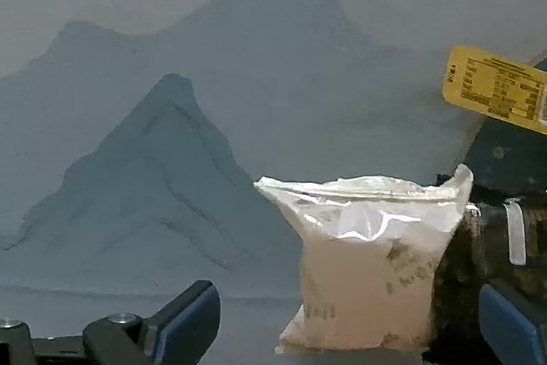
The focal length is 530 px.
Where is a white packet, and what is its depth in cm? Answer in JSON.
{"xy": [374, 236], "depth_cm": 16.0}
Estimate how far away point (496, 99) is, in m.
0.21
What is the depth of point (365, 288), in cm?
16.2
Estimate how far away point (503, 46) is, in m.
0.22
